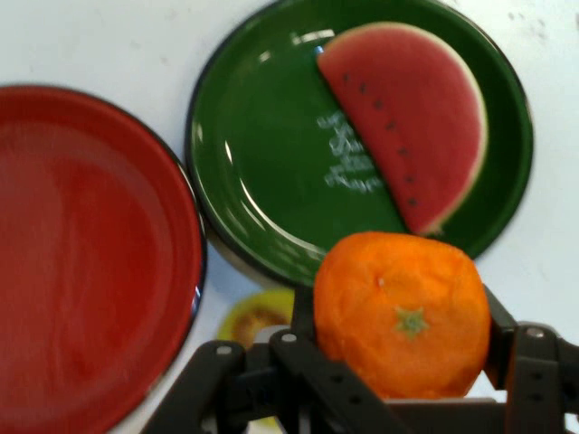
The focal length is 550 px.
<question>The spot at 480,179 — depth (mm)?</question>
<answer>~367 mm</answer>
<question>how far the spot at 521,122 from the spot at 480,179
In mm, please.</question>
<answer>~44 mm</answer>
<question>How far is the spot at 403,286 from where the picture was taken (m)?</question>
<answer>~0.149 m</answer>
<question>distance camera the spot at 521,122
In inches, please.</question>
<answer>~14.2 in</answer>
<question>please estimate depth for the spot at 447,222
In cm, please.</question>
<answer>~35.5 cm</answer>
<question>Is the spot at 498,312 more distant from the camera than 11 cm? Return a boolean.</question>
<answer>true</answer>
